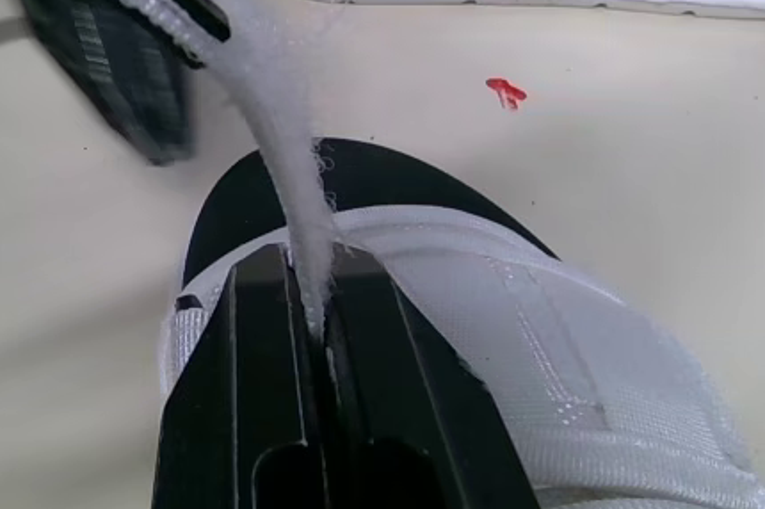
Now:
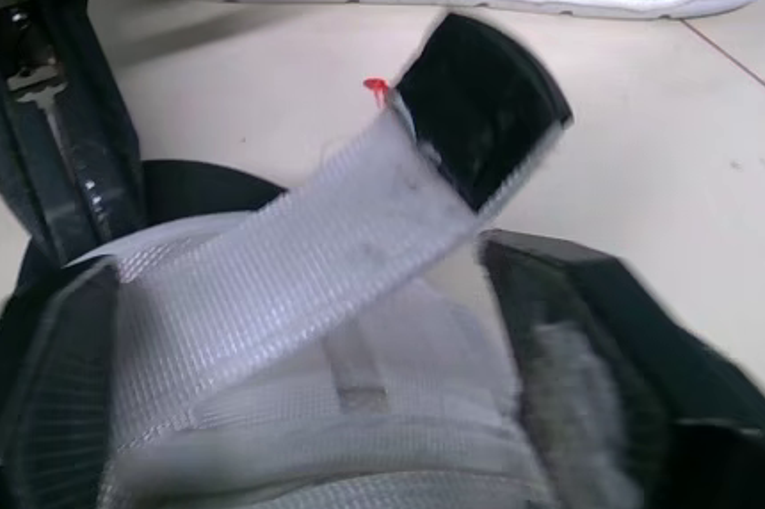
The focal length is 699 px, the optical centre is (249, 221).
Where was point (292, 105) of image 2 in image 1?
[414, 104]
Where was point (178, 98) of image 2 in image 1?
[301, 95]
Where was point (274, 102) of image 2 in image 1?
[396, 100]
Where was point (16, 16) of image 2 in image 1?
moved
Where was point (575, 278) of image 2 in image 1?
on the gripper
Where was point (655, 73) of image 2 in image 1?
out of view
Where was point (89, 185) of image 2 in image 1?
moved
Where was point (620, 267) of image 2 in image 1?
on the gripper
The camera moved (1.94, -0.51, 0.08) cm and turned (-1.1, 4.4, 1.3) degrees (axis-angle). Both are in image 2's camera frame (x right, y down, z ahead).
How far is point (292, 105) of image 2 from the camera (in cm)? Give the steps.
Same point in image 1: (414, 104)
Lens distortion: small
With the camera's turn undone = (414, 104) rotated by (1.1, -4.4, -1.3) degrees = (356, 89)
Parallax in x = 356 − 292 = 64 px
Pixels from centre = 356 − 249 = 107 px
Depth = (focal length × move right − pixels from centre × move ahead) ÷ parallax = (699 × 1.94 − 107 × 0.08) ÷ 64 = (1356.06 − 8.56) ÷ 64 = 1347.5 ÷ 64 = 21.1 cm
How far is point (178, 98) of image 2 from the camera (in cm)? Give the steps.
Same point in image 1: (301, 95)
Lens distortion: small
With the camera's turn undone = (301, 95) rotated by (1.1, -4.4, -1.3) degrees = (244, 81)
Parallax in x = 244 − 178 = 66 px
Pixels from centre = 244 − 249 = -5 px
Depth = (focal length × move right − pixels from centre × move ahead) ÷ parallax = (699 × 1.94 − (-5) × 0.08) ÷ 66 = (1356.06 − (-0.4)) ÷ 66 = 1356.46 ÷ 66 = 20.6 cm
